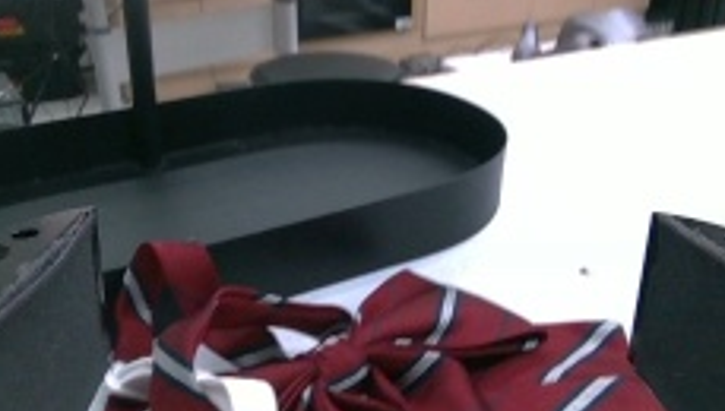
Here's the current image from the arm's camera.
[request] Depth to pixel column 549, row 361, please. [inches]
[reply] 8.4 inches
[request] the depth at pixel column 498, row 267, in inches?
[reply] 10.7 inches
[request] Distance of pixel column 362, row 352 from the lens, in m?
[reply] 0.198 meters
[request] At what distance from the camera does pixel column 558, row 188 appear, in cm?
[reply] 33.9 centimeters
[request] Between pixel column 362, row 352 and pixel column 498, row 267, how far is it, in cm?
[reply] 9.2 centimeters
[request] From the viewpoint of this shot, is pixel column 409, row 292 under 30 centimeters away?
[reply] Yes
